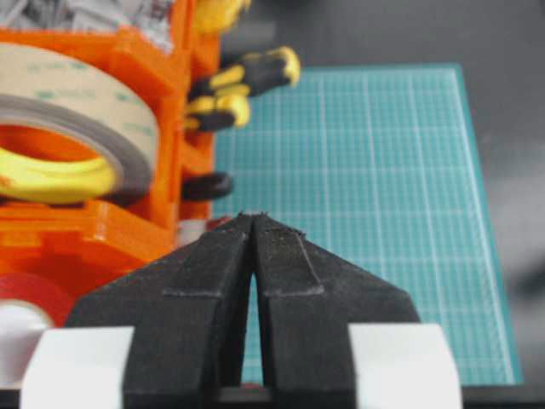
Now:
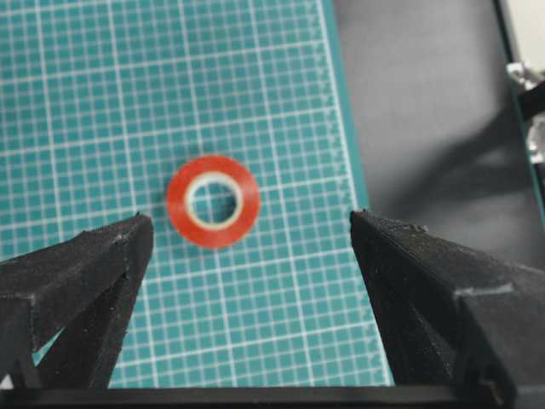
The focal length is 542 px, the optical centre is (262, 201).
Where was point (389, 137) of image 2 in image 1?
[517, 236]
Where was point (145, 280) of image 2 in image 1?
hidden
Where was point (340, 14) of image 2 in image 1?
[482, 153]
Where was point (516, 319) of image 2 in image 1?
on the gripper
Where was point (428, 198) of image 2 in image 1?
out of view
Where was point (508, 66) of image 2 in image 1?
out of view
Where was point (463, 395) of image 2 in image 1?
on the gripper
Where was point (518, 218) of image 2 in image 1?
out of view
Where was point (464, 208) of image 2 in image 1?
out of view
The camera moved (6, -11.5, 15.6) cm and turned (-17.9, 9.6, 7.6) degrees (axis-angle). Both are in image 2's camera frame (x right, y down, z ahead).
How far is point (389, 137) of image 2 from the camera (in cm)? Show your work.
In image 1: (517, 236)
Lens distortion: small
With the camera's turn undone = (517, 236) rotated by (17.9, -9.6, -7.6) degrees = (411, 39)
Shift in y = 39 - 137 = -98 px
Pixels from centre = 39 - 201 = -162 px
Depth = (focal length * move down - pixels from centre * move ahead) / shift = (542 * (-11.5) - (-162) * 15.6) / (-98) = (-6233 - (-2527.2)) / (-98) = -3705.8 / (-98) = 37.8 cm
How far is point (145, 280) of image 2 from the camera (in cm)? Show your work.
In image 1: hidden, so can't triangulate
Depth: about 35.2 cm
